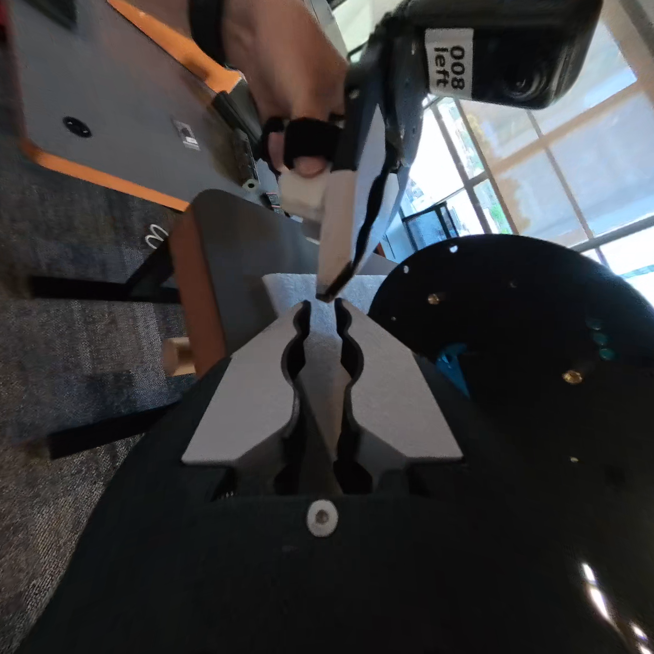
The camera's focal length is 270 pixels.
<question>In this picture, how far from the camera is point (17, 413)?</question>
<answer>Around 30.1 inches</answer>
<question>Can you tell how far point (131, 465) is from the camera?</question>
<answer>Around 2.5 inches</answer>
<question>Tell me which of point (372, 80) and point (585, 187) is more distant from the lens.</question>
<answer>Point (585, 187)</answer>
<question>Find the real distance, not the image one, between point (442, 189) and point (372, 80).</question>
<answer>Around 156.8 inches</answer>
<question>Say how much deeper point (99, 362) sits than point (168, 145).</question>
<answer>Around 13.8 inches</answer>
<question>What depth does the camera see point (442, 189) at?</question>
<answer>Around 136.8 inches</answer>
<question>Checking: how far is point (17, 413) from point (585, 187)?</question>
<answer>Around 166.9 inches</answer>
